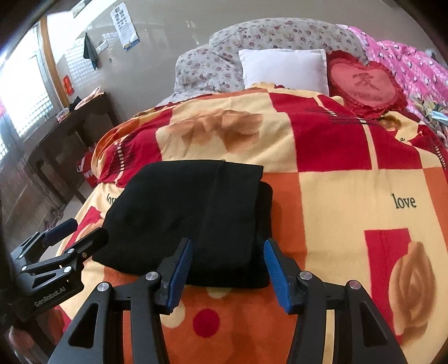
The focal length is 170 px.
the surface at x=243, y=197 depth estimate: 7 inches
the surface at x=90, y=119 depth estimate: 54 inches
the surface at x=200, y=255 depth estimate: 6 inches
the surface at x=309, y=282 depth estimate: 3 inches
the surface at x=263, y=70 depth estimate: 22 inches
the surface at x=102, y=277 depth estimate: 8 inches
